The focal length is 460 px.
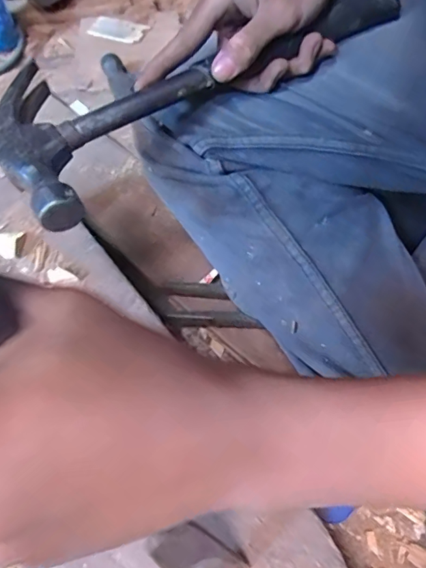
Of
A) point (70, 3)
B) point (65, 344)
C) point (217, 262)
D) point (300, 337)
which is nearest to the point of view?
point (65, 344)

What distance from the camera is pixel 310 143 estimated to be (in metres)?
0.34

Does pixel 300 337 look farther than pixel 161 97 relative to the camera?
Yes

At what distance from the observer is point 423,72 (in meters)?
0.34

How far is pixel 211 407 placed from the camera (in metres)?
0.14

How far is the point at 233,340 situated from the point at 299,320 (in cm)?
9.4

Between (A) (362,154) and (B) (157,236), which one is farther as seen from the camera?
(B) (157,236)

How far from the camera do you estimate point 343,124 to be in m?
0.34

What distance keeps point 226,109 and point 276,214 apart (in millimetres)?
88

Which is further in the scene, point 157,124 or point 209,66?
point 157,124

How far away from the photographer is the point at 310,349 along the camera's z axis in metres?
0.36

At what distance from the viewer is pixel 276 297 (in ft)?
1.20

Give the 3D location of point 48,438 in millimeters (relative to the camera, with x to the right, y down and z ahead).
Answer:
(-42, 41, 127)

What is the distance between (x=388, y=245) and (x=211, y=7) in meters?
0.21

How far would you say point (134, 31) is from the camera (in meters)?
0.68

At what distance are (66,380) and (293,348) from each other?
25.9 cm

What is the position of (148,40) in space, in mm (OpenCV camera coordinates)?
(-87, -349, 671)

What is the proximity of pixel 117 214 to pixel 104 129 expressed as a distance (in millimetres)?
216

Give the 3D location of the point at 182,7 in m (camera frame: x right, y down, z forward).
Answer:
(-0.040, -0.416, 0.695)

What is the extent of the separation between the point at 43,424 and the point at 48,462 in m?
0.01

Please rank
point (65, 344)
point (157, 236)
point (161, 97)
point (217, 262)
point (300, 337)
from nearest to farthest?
1. point (65, 344)
2. point (161, 97)
3. point (300, 337)
4. point (217, 262)
5. point (157, 236)

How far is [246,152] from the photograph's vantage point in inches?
13.77

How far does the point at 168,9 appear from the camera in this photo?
2.269ft
